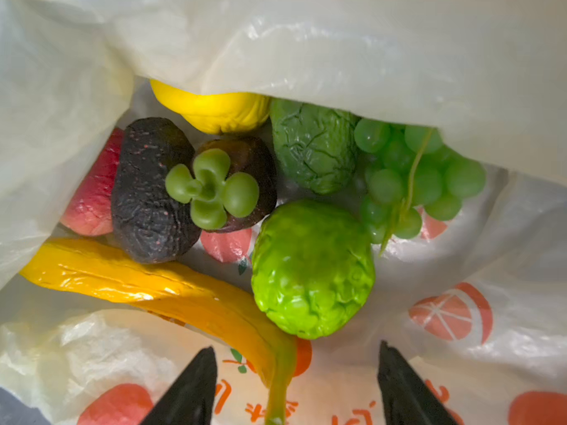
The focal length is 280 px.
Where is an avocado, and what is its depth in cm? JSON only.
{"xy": [157, 232], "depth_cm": 16.0}
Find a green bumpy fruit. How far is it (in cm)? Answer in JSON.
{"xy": [312, 255], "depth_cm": 14.0}
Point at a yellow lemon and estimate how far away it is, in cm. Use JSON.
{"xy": [226, 113], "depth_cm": 14.1}
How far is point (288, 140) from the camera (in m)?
0.145
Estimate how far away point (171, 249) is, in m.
0.166
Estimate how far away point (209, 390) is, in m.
0.087
